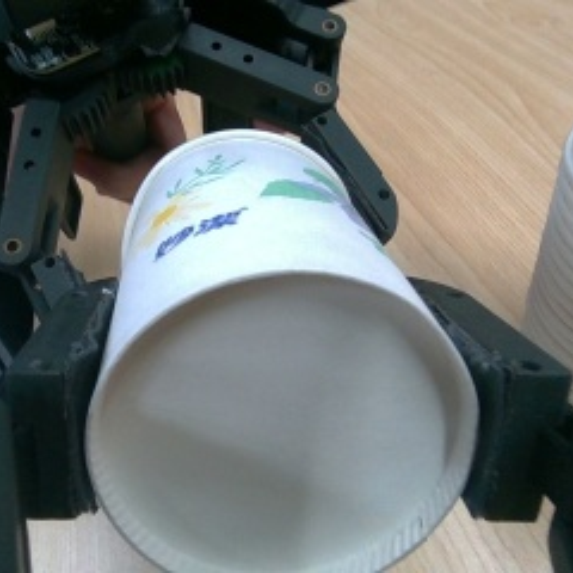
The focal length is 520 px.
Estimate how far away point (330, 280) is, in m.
0.06
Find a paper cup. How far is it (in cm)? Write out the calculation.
Location: (282, 414)
Endpoints: (106, 350), (454, 350)
Apparent size = 454 − 106 = 348 px
Actual size ≈ 4.5 cm
Depth = focal length × actual size / apparent size = 520 × 4.5 / 348 = 6.7 cm
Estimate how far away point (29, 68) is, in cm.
14.9
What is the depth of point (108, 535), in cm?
21.0
